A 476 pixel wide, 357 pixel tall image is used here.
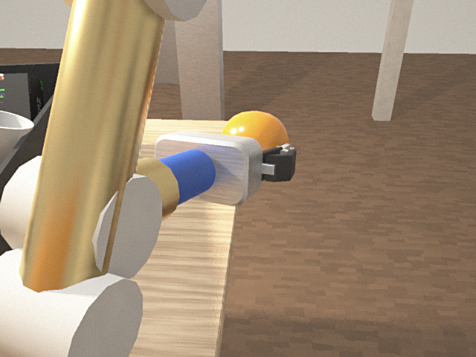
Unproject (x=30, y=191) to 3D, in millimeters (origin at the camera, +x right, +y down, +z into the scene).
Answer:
(-119, 7, 242)

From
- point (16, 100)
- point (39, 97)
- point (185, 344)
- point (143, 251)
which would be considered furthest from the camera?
point (39, 97)

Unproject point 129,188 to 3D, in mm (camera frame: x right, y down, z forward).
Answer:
(-62, 6, 240)

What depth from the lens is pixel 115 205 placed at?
23.1 cm

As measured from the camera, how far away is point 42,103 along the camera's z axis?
2.385 ft

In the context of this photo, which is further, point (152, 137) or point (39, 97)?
point (152, 137)

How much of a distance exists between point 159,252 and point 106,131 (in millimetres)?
381

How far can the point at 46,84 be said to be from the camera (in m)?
0.777

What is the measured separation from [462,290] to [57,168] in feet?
6.097

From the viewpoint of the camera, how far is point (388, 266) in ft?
6.012

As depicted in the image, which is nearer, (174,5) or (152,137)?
(174,5)

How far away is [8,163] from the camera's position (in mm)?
448

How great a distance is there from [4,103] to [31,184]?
0.505 m

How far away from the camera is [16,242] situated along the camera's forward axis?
0.251 metres

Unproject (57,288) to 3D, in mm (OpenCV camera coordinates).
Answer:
(-94, 57, 219)

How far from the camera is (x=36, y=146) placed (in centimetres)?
52.9

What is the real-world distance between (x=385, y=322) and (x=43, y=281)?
5.207 feet

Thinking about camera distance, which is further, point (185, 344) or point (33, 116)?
point (33, 116)

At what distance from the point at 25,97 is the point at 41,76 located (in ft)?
0.384

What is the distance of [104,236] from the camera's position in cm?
22.8

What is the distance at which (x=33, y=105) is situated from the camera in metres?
0.686

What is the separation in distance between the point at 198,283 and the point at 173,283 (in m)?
0.032

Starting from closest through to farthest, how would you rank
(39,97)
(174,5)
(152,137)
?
(174,5) < (39,97) < (152,137)
